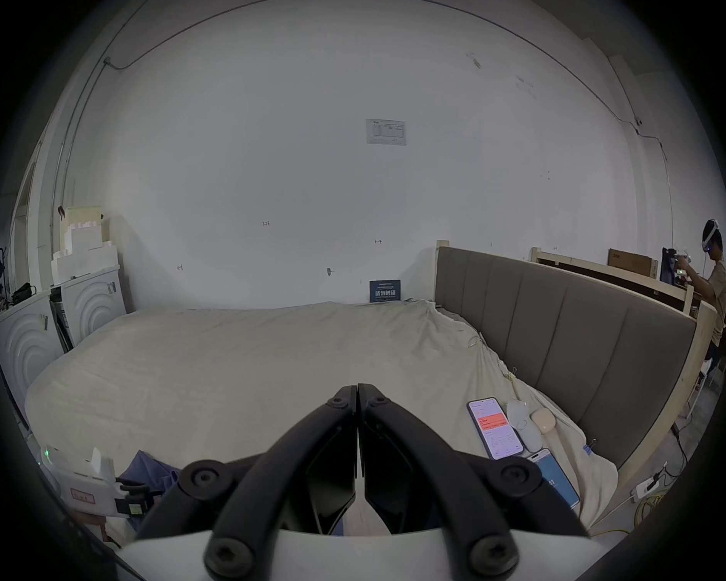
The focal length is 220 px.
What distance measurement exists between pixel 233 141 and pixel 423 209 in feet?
3.84

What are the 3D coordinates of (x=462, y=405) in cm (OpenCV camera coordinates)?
(22.6, 25.9, 41.8)

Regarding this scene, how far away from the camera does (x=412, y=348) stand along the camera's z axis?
2.227 feet

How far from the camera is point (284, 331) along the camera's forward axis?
831mm

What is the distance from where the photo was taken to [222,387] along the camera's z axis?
0.47 metres

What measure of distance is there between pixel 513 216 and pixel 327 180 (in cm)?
120.6

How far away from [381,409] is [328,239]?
1.12m

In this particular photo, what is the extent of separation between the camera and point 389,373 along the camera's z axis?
1.839ft

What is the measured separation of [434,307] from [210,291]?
1.26 m

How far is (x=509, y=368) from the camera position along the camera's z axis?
51.5cm

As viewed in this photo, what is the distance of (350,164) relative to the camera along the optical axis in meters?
1.04

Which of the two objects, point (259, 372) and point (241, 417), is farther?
point (259, 372)

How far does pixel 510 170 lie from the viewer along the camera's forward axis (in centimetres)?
110.1

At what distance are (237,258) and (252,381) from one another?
0.84 meters

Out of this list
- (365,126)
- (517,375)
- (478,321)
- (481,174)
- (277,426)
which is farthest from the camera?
(481,174)

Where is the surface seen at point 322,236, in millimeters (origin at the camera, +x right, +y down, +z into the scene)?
(-212, -285, 1126)

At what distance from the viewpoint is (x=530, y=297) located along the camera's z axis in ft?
1.51

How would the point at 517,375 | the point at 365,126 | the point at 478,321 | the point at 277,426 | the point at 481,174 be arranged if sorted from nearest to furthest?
the point at 277,426
the point at 517,375
the point at 478,321
the point at 365,126
the point at 481,174

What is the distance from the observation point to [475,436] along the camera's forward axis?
33.6 centimetres

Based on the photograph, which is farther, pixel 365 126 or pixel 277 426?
pixel 365 126

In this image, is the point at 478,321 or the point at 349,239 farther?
the point at 349,239

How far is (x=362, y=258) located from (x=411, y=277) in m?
0.30

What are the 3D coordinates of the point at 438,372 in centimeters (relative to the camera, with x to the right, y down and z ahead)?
(20.4, 22.2, 54.6)
